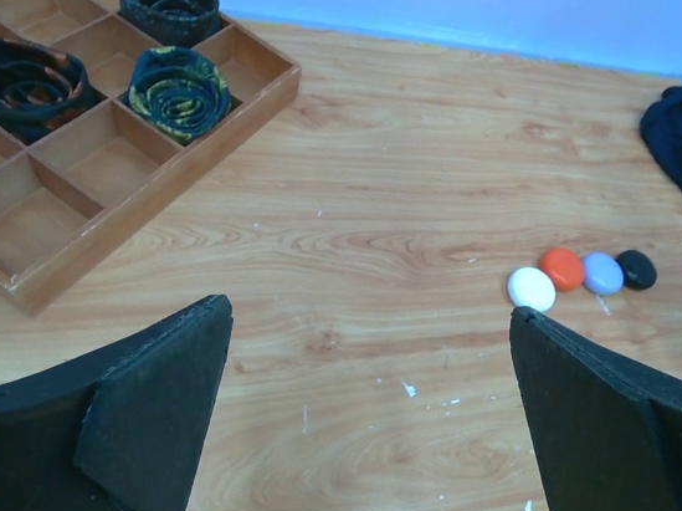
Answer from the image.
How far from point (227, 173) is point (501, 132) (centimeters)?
About 35.4 cm, straight-line.
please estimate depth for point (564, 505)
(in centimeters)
About 10.4 cm.
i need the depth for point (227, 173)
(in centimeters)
Looks like 48.8 cm.
